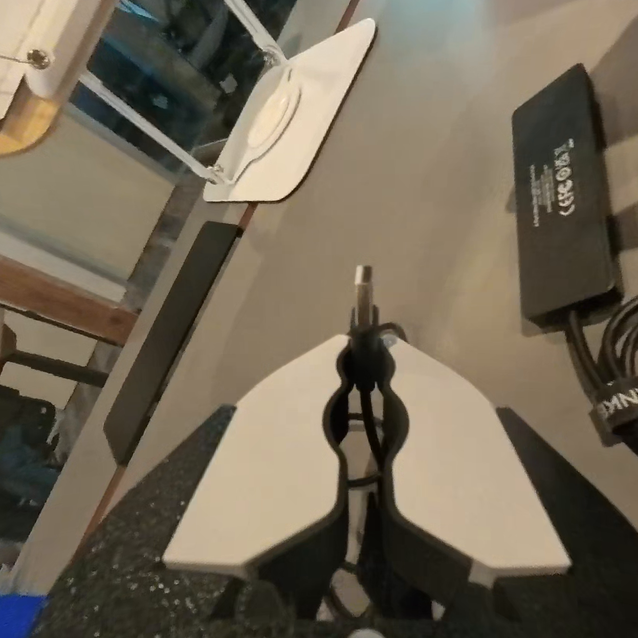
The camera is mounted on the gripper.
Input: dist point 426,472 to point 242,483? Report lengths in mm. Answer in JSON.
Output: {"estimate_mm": 35}
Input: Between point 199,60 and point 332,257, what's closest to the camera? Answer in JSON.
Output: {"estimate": "point 332,257"}
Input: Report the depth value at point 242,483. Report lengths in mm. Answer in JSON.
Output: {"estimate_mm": 75}
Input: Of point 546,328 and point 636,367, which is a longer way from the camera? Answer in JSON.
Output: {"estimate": "point 546,328"}
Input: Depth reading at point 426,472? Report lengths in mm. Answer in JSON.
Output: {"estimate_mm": 74}
